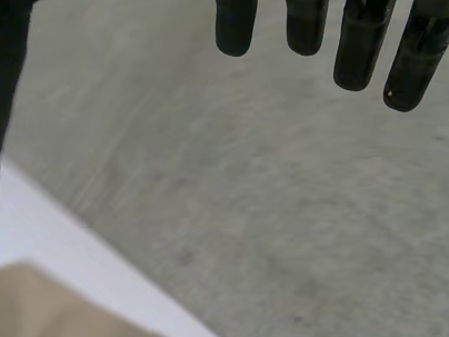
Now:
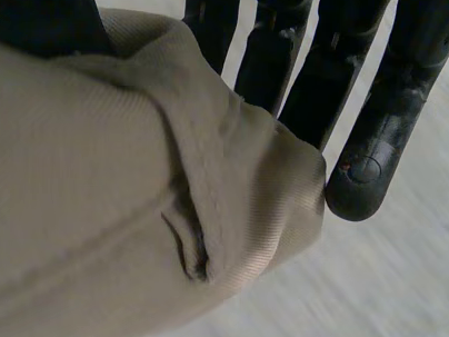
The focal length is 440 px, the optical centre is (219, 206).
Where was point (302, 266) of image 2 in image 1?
[321, 191]
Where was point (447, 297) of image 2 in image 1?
[441, 192]
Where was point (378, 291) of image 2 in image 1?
[384, 198]
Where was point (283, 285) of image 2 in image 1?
[309, 208]
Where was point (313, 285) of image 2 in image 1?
[332, 203]
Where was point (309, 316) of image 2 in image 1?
[333, 227]
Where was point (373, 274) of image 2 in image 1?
[378, 185]
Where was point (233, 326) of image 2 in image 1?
[278, 245]
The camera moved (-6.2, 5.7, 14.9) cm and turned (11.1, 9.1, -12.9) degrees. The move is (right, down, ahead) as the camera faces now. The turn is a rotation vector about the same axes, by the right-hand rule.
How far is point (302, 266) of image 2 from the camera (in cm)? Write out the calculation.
In image 1: (321, 191)
Lens distortion: small
Without the rotation = (321, 191) rotated by (-11.1, -9.1, 12.9) degrees = (242, 291)
Parallax in x = 242 - 302 = -60 px
Pixels from centre = 242 - 219 = 23 px
Depth = (focal length * move right - pixels from centre * move ahead) / parallax = (440 * (-6.2) - 23 * 14.9) / (-60) = (-2728 - 342.7) / (-60) = -3070.7 / (-60) = 51.2 cm
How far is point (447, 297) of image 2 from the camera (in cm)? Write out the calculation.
In image 1: (441, 192)
Lens distortion: small
Without the rotation = (441, 192) rotated by (-11.1, -9.1, 12.9) degrees = (352, 316)
Parallax in x = 352 - 447 = -95 px
Pixels from centre = 352 - 219 = 133 px
Depth = (focal length * move right - pixels from centre * move ahead) / parallax = (440 * (-6.2) - 133 * 14.9) / (-95) = (-2728 - 1981.7) / (-95) = -4709.7 / (-95) = 49.6 cm
